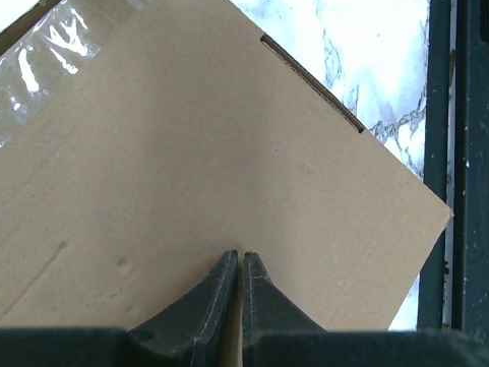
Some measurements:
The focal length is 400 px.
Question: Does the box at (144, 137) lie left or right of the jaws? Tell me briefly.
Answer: I'd say left.

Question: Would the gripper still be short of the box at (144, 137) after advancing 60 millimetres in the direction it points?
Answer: No.

